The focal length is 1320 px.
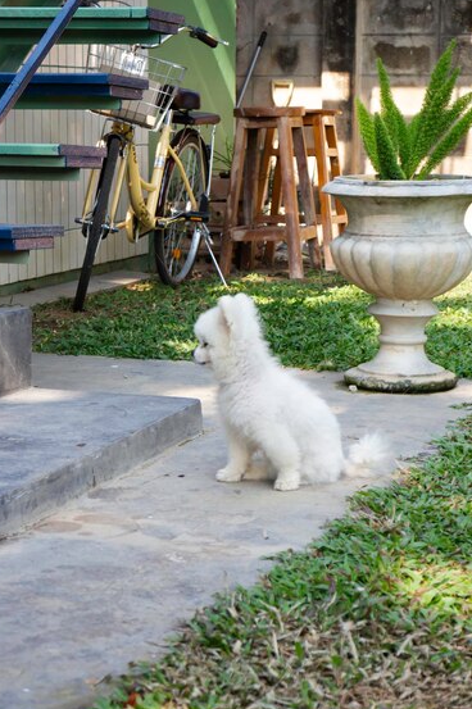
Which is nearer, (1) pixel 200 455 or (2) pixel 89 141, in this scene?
(1) pixel 200 455

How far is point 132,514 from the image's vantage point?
12.9ft

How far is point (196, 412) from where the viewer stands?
4989mm

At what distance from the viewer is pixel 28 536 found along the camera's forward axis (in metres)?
3.70

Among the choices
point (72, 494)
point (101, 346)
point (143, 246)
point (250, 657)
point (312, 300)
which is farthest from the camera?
point (143, 246)

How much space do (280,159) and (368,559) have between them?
21.5ft

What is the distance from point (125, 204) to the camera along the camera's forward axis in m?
9.40

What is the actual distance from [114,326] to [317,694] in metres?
4.68

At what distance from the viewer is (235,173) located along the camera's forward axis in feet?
30.5

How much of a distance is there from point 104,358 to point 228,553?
296 cm

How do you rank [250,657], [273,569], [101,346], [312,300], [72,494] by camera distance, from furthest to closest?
[312,300]
[101,346]
[72,494]
[273,569]
[250,657]

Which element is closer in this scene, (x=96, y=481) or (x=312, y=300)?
(x=96, y=481)

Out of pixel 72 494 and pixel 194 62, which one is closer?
pixel 72 494

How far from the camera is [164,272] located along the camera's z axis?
871cm

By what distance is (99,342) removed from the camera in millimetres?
6738

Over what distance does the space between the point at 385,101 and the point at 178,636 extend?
364cm

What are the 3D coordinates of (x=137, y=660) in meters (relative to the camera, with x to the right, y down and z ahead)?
(-0.21, 0.66, 2.82)

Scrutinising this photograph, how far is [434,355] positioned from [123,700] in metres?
4.08

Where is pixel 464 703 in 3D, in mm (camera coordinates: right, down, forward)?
(458, 699, 2638)

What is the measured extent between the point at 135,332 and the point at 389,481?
2911 mm

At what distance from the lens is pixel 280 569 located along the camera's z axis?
3.36 m

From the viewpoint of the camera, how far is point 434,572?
3.40 meters

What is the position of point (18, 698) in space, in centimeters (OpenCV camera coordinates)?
(-43, 69, 263)
